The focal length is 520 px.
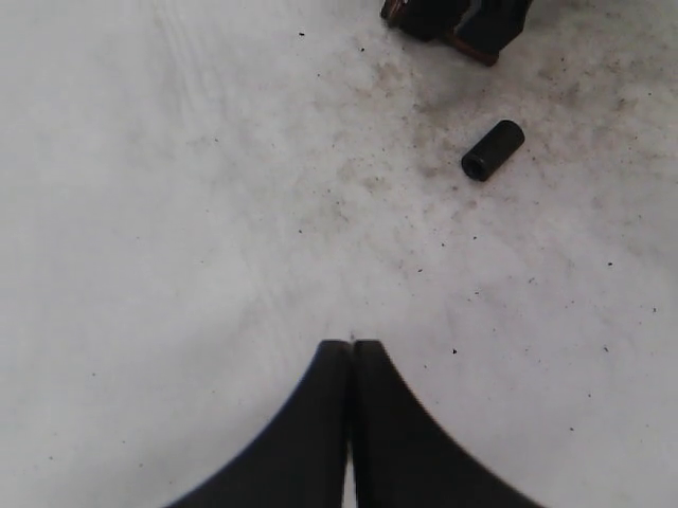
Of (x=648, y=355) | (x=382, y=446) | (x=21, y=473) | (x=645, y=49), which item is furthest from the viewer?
(x=645, y=49)

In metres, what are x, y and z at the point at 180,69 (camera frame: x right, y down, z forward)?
(-0.085, -0.086, 0.280)

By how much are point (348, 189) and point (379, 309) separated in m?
0.064

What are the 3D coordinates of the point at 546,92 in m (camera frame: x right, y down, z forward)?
(0.123, -0.083, 0.314)

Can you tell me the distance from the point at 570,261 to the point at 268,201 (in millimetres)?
161

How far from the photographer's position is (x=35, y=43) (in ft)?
0.893

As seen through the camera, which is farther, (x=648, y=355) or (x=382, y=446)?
(x=648, y=355)

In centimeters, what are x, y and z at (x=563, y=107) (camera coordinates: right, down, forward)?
(13.2, -7.3, 31.2)

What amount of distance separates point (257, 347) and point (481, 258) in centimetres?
12.1

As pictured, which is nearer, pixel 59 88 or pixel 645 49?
pixel 59 88

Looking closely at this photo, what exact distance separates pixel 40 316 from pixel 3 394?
33 mm

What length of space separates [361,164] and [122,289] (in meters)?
0.132

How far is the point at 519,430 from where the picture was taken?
242mm

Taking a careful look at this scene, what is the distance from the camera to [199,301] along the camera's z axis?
24.0 centimetres

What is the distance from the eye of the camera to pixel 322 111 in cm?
28.5

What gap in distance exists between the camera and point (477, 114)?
300 millimetres

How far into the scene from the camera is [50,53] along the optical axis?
0.891 feet

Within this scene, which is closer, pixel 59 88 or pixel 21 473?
pixel 21 473

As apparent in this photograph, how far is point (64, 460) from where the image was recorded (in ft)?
0.690

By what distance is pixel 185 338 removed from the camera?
23.3cm

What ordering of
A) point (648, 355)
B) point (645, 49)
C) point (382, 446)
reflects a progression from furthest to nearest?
point (645, 49) → point (648, 355) → point (382, 446)

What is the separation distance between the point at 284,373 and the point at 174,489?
62 mm

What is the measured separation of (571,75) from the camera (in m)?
0.321
